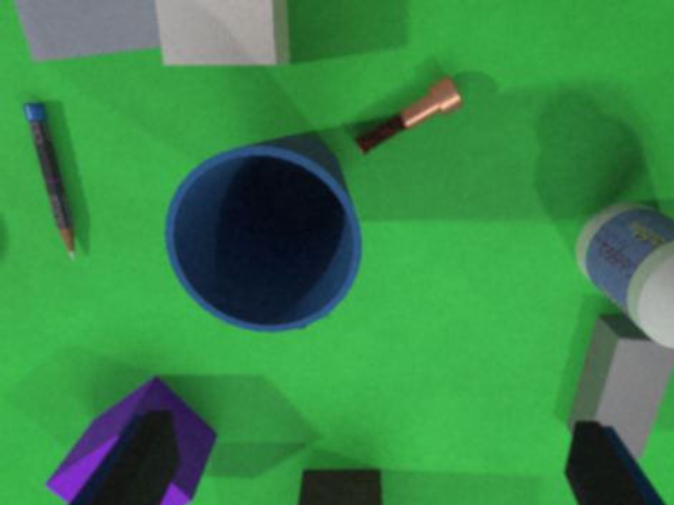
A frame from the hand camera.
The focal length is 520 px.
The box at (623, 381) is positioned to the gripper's right.
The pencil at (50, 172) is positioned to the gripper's left.
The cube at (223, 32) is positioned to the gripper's left.
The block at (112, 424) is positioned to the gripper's left.
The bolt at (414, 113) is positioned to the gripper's right.
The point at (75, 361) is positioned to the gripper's left.
